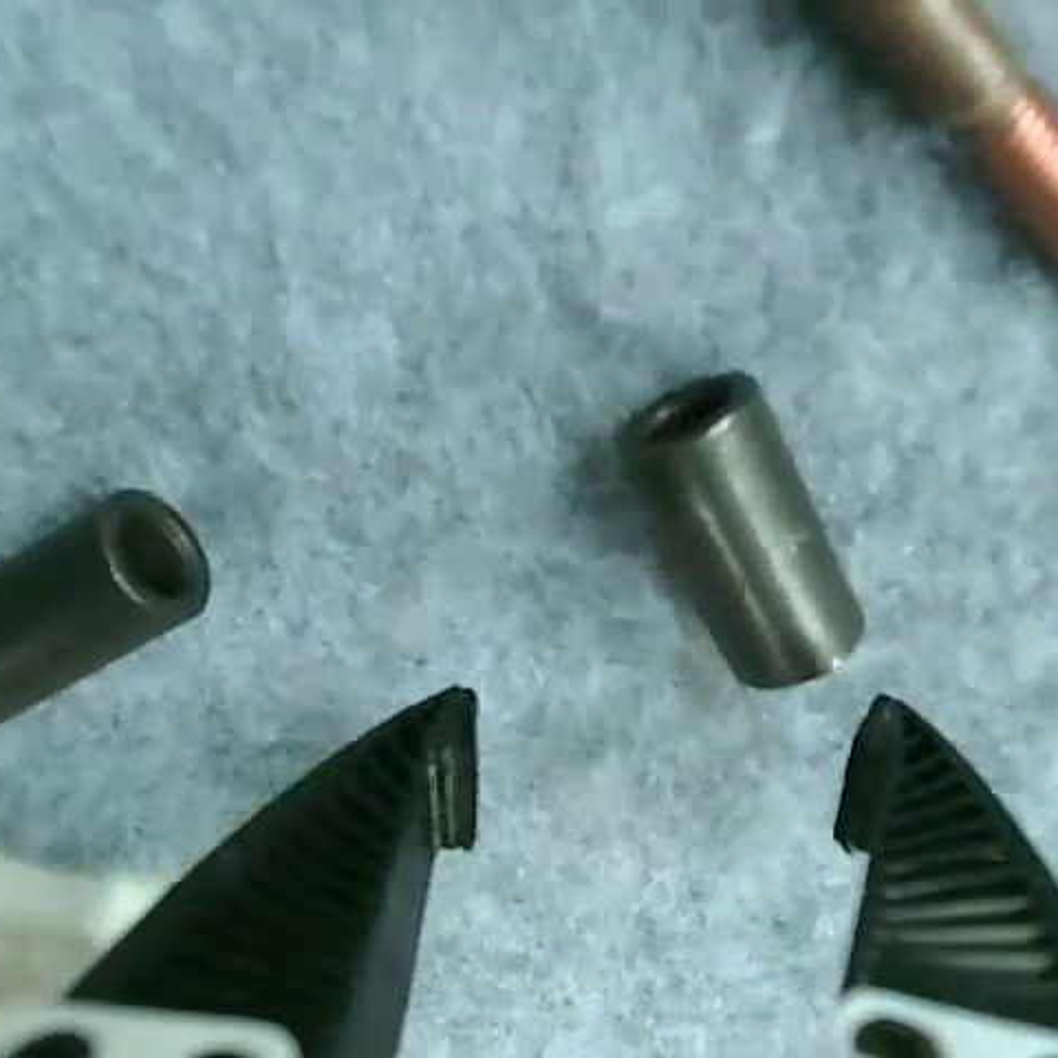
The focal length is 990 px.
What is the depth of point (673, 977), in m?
0.16
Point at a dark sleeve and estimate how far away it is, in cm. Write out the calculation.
Pixel: (743, 532)
Endpoints: (676, 389), (814, 680)
Span in the image = sqrt((814 - 676)^2 + (680 - 389)^2) = 322 px
Real span: about 3.8 cm
Depth = focal length * real span / span in the image = 990 * 3.8 / 322 = 11.7 cm
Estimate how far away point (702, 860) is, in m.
0.15
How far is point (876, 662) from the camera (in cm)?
13.2
